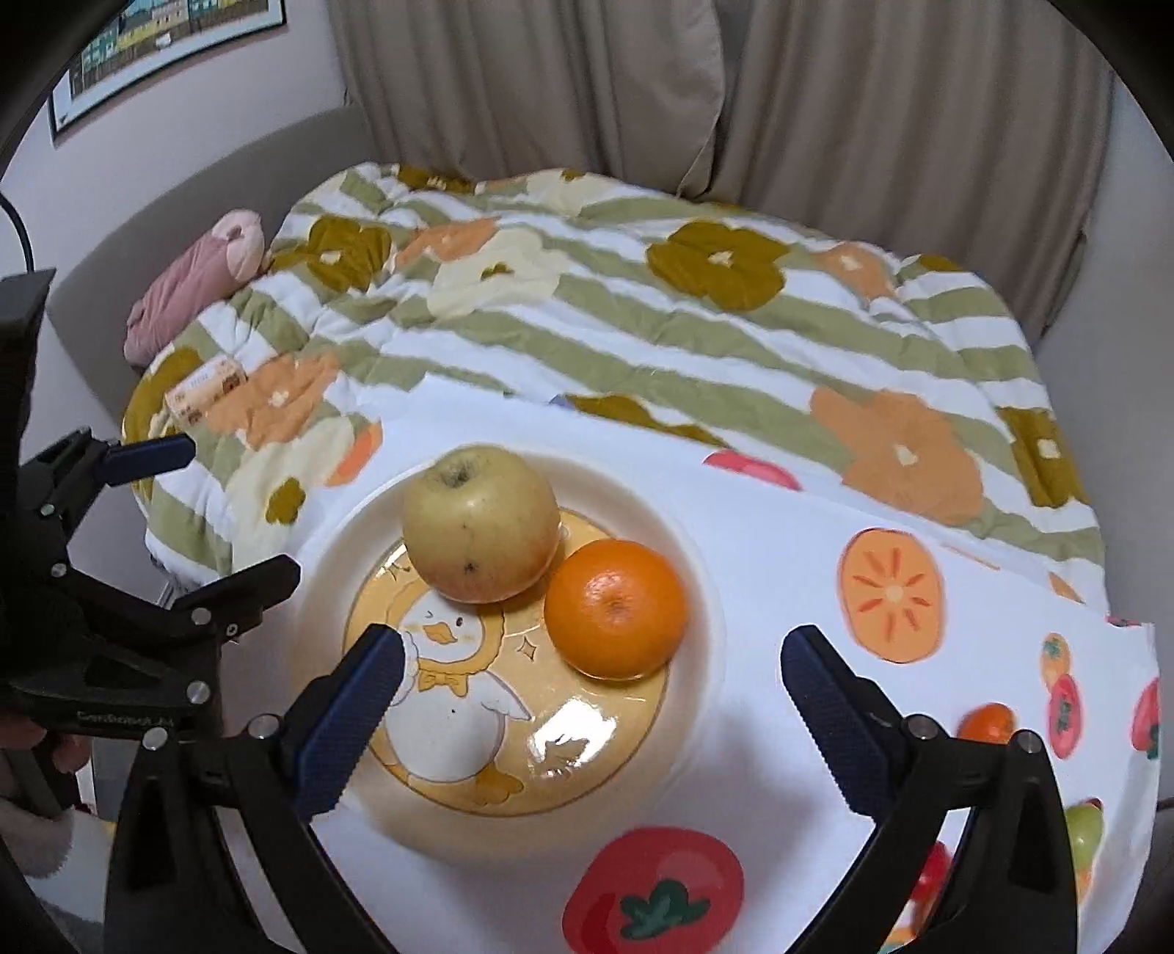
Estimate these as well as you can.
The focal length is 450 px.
Q: Is the apple narrow enough for a parallel gripper with a 0.17 m stroke? Format: JSON
A: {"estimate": true}
Q: Do you think the orange at <617, 607> is too wide for the gripper fingers if they open to 0.03 m? Format: JSON
A: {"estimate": true}
Q: The white fruit-print cloth at <808, 588> is the destination. Which way should the orange at <617, 607> be pushed: left or right? Format: JSON
A: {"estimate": "right"}
Q: Someone wants to drag the white fruit-print cloth at <808, 588> to the apple. Do they drag it right or left in the picture? Format: JSON
A: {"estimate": "left"}
Q: From the viewpoint of the camera, is the plate at <701, 580> to the right or left of the apple? Format: JSON
A: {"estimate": "right"}
